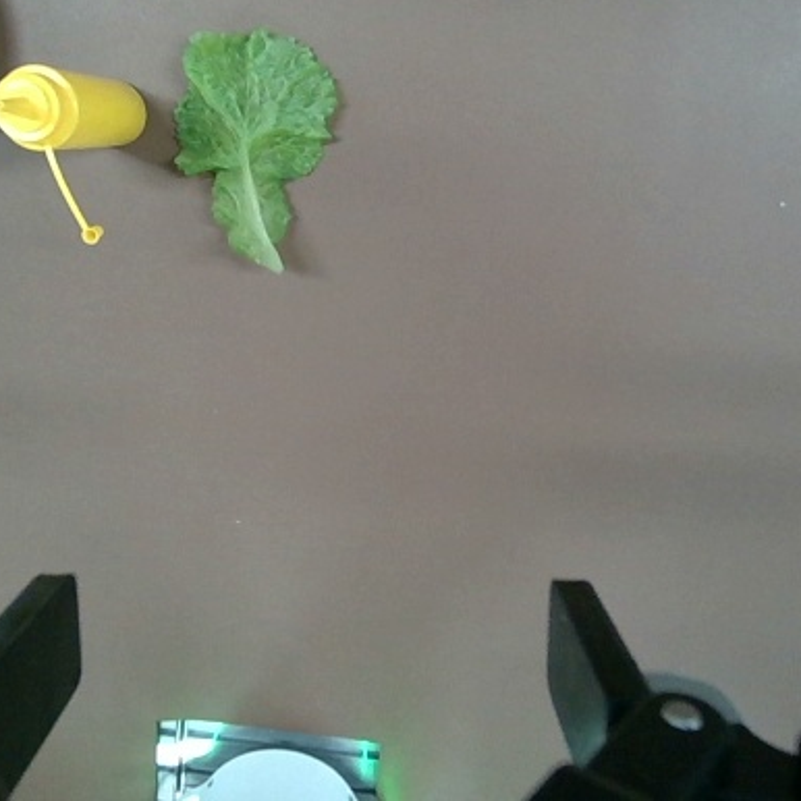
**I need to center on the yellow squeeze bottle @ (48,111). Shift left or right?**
left

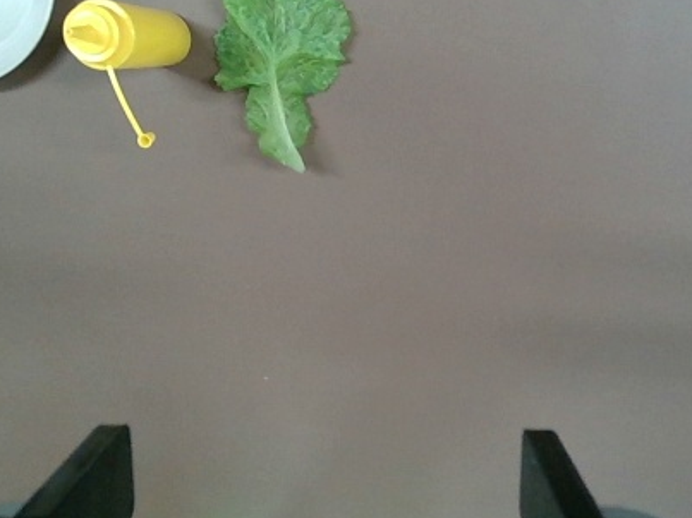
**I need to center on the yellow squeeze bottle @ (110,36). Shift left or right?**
left

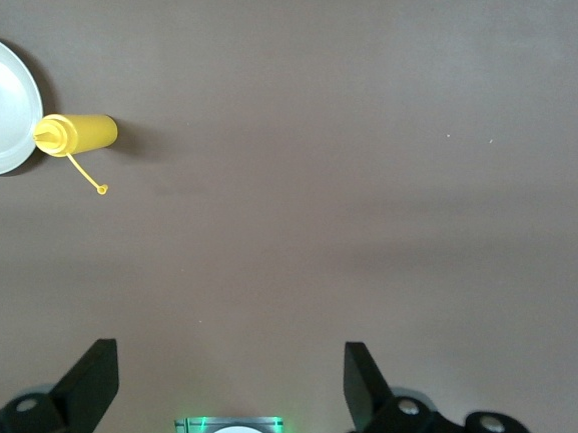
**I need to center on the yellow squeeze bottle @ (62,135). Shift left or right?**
left

